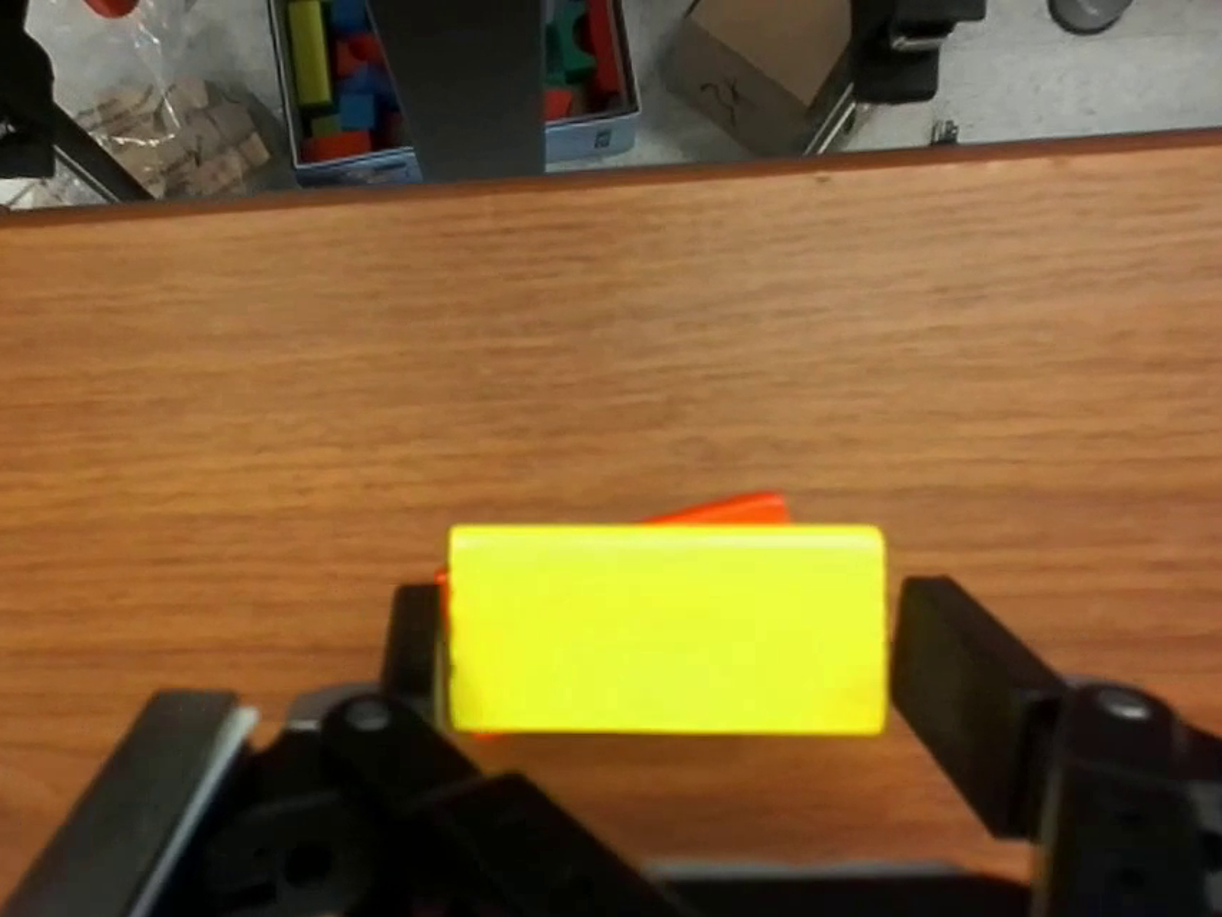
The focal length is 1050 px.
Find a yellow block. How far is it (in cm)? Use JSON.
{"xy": [668, 631], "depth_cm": 16.2}
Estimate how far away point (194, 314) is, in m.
0.214
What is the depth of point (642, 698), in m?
0.162
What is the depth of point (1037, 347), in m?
0.208
